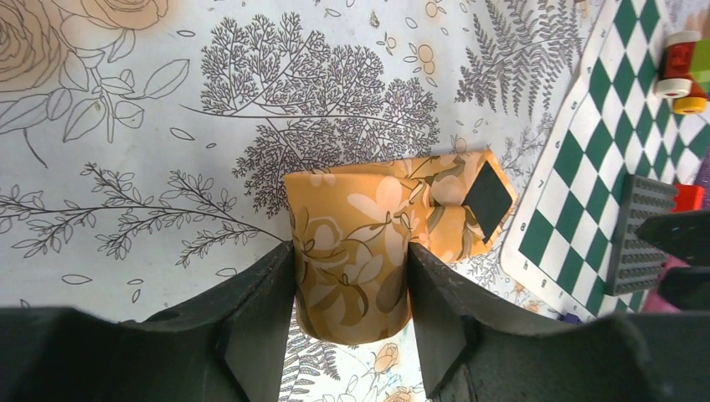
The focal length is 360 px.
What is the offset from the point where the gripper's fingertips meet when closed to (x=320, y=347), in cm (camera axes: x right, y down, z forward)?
(-1.7, 5.5, 3.7)

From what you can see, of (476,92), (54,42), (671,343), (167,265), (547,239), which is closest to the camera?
(671,343)

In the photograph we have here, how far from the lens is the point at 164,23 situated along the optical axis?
12.9cm

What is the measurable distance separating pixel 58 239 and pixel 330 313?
0.10m

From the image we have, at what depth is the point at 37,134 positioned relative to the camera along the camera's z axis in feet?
0.37

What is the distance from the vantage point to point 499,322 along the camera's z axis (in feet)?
0.23

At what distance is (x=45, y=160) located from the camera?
0.380ft

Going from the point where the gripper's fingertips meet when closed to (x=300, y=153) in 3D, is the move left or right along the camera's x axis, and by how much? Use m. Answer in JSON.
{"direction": "left", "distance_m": 0.024}

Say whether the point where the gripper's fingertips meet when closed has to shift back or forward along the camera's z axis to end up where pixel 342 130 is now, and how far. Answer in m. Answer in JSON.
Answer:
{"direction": "forward", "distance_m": 0.027}

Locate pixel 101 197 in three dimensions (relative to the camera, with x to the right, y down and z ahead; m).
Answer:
(-0.090, -0.003, 0.125)

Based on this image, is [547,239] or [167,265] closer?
[167,265]

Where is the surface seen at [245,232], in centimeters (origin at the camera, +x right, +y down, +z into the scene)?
(-4.8, 1.2, 15.6)

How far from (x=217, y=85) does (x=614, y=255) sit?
0.41m

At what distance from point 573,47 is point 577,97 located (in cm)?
3.9

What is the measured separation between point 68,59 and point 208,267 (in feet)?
0.28

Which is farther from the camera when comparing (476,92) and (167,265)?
(476,92)

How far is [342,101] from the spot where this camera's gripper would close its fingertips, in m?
0.07

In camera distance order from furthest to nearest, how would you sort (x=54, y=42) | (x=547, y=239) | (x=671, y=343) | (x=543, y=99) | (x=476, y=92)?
(x=547, y=239), (x=543, y=99), (x=476, y=92), (x=54, y=42), (x=671, y=343)

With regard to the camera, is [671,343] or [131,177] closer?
[671,343]

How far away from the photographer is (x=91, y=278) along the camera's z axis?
127mm

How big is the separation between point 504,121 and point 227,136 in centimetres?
18.7

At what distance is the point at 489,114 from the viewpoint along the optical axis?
0.778 feet

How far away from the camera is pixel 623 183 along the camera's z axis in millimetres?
369

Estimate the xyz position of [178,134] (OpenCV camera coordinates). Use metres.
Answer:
(-0.068, -0.027, 0.136)

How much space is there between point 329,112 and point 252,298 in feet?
0.35

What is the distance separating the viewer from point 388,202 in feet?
0.40

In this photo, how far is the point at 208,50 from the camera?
5.45 inches
